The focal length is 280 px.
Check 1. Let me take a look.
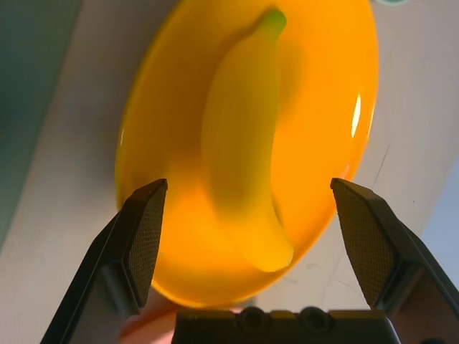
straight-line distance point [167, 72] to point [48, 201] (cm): 7.8
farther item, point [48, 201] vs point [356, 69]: point [356, 69]
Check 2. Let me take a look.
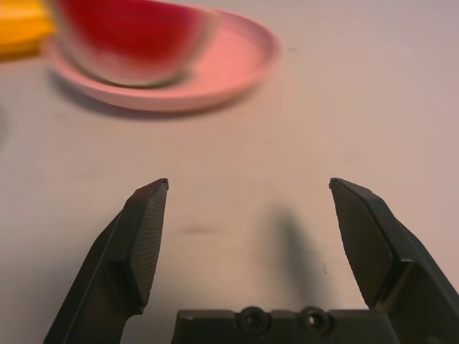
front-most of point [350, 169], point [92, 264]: point [92, 264]
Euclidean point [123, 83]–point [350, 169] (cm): 18.0
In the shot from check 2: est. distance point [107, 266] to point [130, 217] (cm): 2.1
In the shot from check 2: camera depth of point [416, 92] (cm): 25.6
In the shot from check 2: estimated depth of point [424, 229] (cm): 16.0
